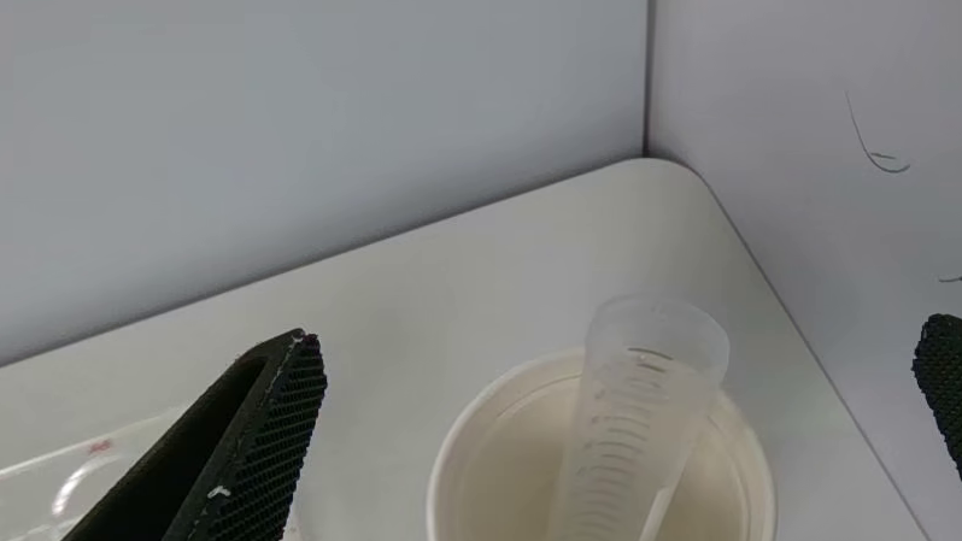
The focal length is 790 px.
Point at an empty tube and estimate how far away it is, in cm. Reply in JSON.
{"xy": [631, 441], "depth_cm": 18.7}
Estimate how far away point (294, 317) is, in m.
0.318
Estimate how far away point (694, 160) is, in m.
0.332
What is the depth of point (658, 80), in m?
0.329
